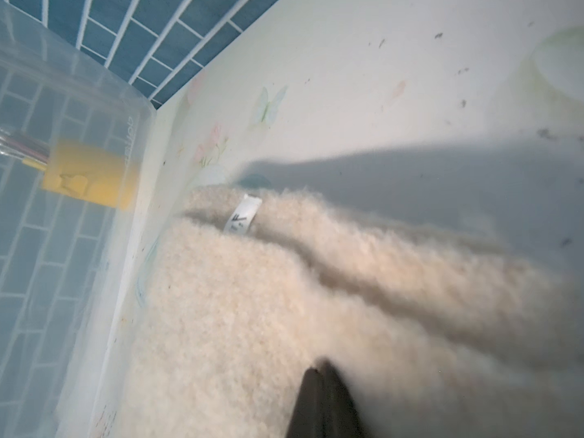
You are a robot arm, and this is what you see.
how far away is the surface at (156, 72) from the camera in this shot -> 49.5 cm
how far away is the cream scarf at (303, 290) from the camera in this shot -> 9.6 cm
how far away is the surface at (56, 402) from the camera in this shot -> 44.4 cm
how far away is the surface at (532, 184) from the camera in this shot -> 8.2 cm
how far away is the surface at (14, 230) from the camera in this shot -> 46.7 cm
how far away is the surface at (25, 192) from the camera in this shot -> 46.6 cm
